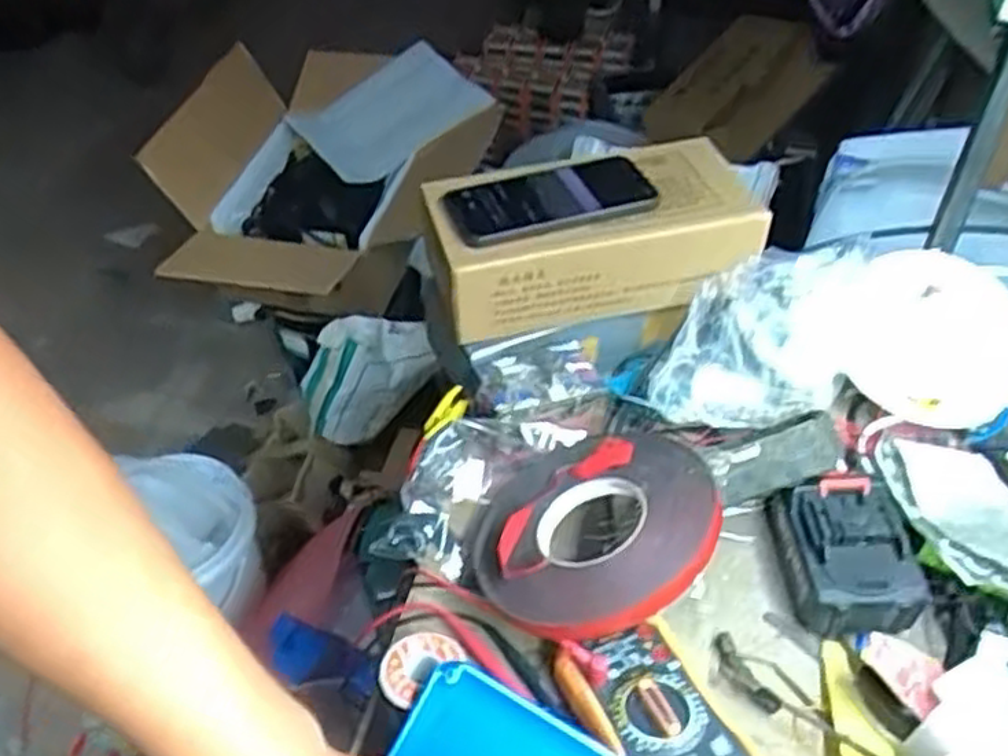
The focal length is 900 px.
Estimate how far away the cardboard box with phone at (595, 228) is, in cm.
75.0
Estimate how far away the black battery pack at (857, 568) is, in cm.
62.6
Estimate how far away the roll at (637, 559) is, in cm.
61.2
